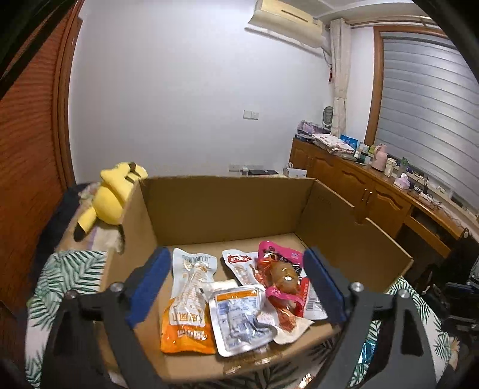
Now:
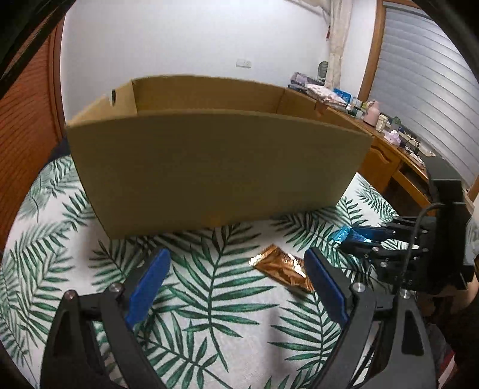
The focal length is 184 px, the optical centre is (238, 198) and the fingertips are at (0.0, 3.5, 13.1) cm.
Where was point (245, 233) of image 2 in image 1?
[284, 370]
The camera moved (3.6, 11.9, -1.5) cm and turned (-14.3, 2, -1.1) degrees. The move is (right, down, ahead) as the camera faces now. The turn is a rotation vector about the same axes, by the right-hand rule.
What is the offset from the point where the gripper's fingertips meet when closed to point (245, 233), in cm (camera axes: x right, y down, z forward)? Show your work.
Same point in image 1: (284, 370)
Lens distortion: too large to triangulate
Depth ~ 19.5 cm
Right of the camera = (x - centre x) * depth / focal length = (245 - 238) * 19.5 / 184 = 0.7 cm
Down from the camera = (y - centre y) * depth / focal length = (233 - 198) * 19.5 / 184 = 3.7 cm
Offset = (right, down, depth) - fingertips = (0.7, 3.7, 19.5) - (0.0, 3.5, 13.1) = (0.7, 0.2, 6.4) cm
Is that point where the fingertips would close? no
